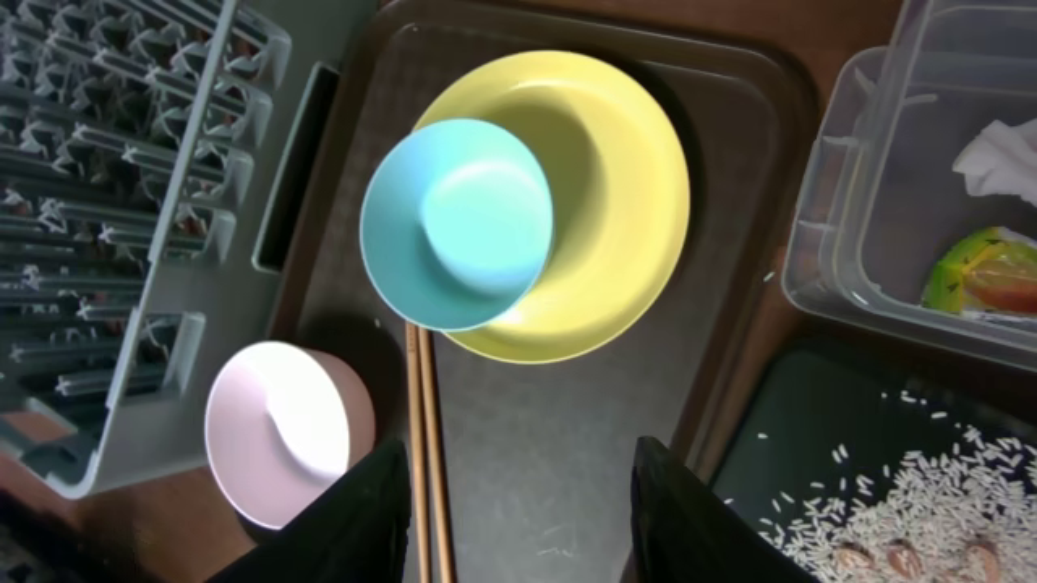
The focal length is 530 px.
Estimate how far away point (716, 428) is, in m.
0.287
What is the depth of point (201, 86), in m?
0.293
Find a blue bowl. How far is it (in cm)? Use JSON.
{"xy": [457, 225], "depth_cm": 34.1}
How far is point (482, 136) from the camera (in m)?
0.305
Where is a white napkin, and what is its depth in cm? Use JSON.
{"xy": [997, 159], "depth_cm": 22.9}
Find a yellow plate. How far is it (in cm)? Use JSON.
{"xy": [616, 193], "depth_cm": 30.9}
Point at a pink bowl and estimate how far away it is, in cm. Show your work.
Position in the image: (290, 429)
Opposite edges: (215, 478), (346, 365)
Span in the image = √((346 - 215)² + (478 - 365)²) = 173 px
Physical span ≈ 11.8 cm
Distance from the camera = focal length · physical span / span in the image = 530 · 11.8 / 173 = 36.2 cm
